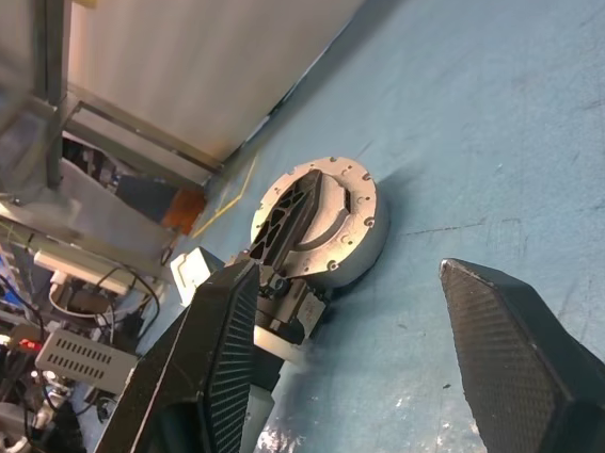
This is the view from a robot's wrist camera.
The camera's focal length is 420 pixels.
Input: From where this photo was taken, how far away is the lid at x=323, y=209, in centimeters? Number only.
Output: 26.9
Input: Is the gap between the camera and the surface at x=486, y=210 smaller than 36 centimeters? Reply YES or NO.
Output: YES.
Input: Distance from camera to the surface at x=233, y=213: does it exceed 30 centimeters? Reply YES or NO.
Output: YES.
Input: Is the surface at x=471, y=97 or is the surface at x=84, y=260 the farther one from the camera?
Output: surface at x=84, y=260
